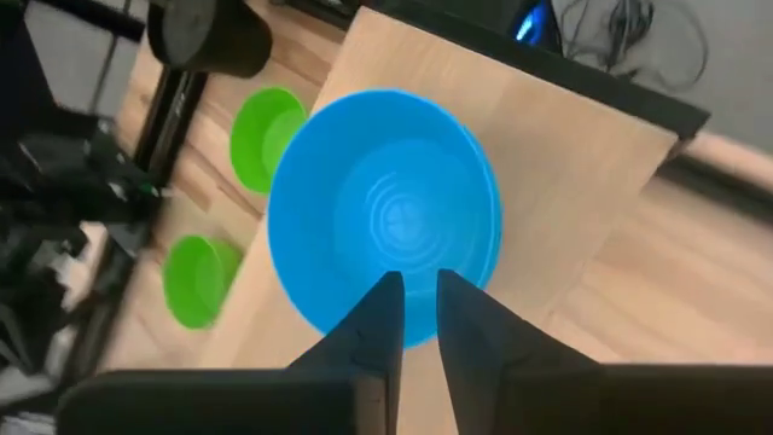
1. Based on the image, should the gripper go right or left to steer clear of the blue bowl located at (x=384, y=199)?
right
2. To get the blue bowl located at (x=384, y=199) over to the green mini bowl located at (x=269, y=120), would it have to move closer to the camera or farther from the camera?
farther
3. How should the gripper move sideways to get away from the green mini bowl located at (x=269, y=120): to the left or to the right?
right
